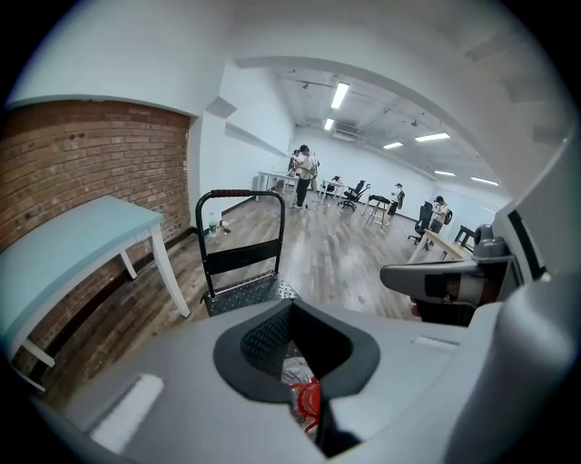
range to point (x=239, y=175) = 7.9 ft
point-to-point distance point (x=239, y=175)–point (x=278, y=151) = 8.0 ft
distant one of point (x=278, y=151), point (x=356, y=140) = Point (x=356, y=140)
point (x=376, y=157) observed depth = 16.1 ft
true distance point (x=415, y=253) to point (x=376, y=157) = 17.9 ft
depth diff point (x=400, y=130) - point (x=415, y=253) = 6.4 ft
Distance (point (x=245, y=244), point (x=400, y=130)) = 19.6 ft
